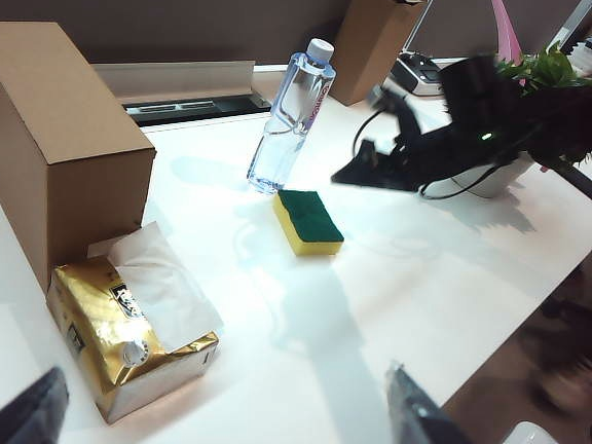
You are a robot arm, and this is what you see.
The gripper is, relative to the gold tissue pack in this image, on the right.
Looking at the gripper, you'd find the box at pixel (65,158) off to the left in this shot.
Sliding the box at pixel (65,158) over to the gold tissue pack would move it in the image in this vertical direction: down.
